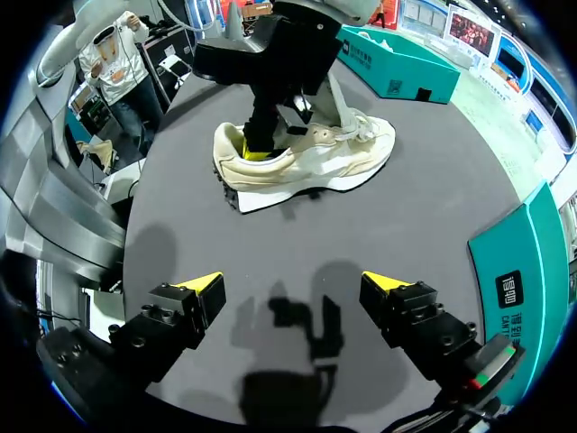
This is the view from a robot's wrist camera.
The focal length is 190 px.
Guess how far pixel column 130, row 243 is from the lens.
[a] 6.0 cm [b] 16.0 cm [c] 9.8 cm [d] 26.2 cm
d
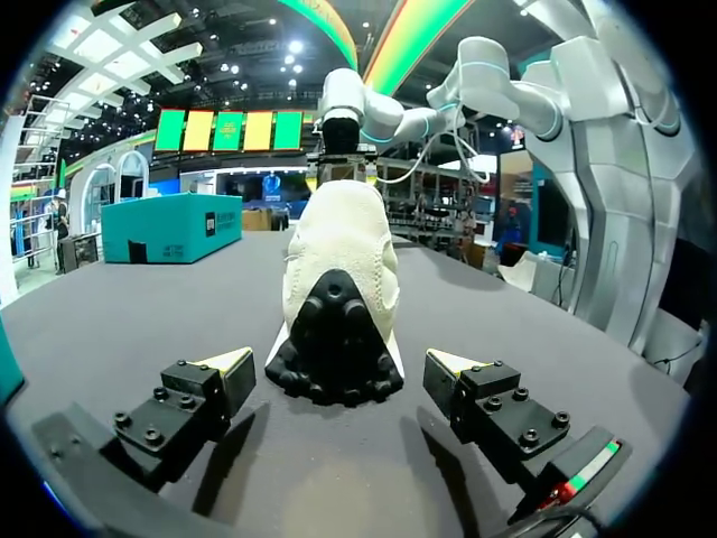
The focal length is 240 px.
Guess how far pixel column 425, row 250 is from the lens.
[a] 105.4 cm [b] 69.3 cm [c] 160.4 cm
b
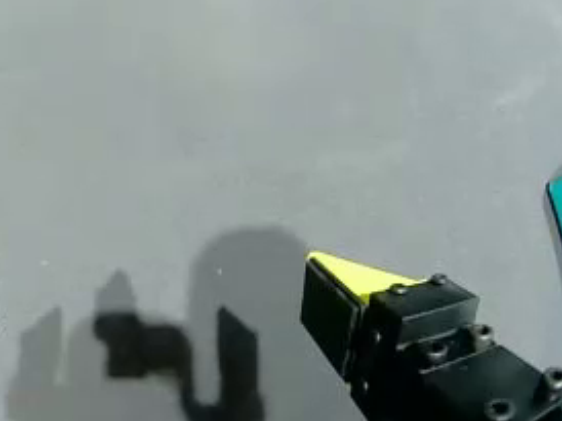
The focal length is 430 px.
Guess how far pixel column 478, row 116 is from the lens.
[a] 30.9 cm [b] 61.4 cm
a
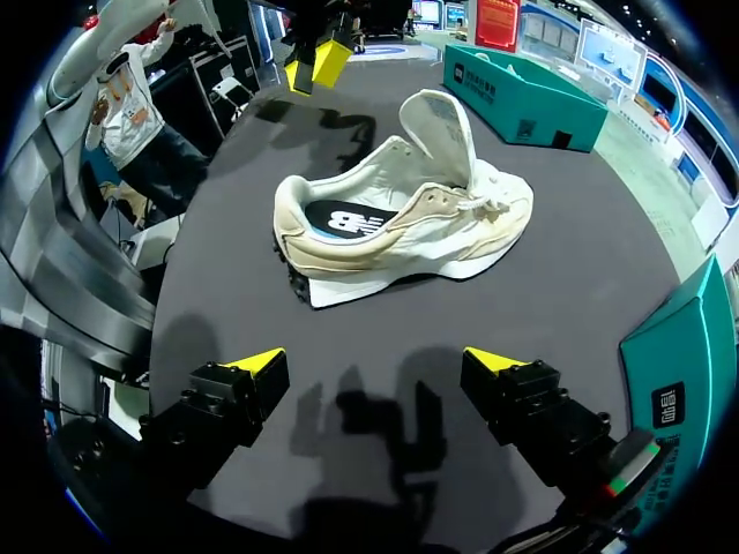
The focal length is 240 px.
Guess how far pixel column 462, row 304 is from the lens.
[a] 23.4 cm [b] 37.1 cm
a
